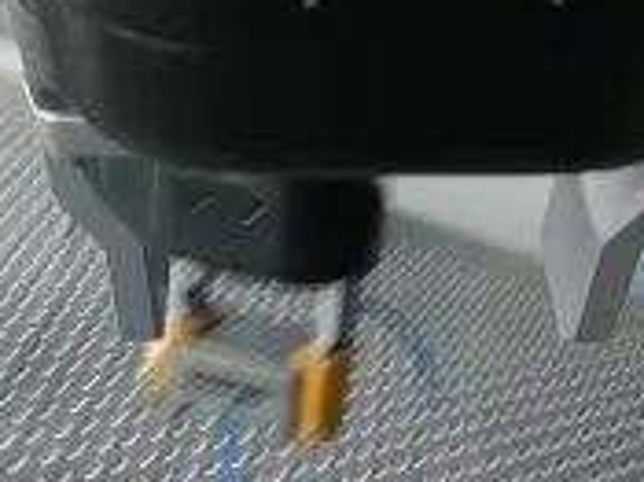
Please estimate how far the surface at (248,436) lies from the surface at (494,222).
72.7 centimetres
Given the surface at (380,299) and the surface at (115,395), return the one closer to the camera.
the surface at (115,395)
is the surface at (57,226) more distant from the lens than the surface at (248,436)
yes
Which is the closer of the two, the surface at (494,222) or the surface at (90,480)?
the surface at (90,480)
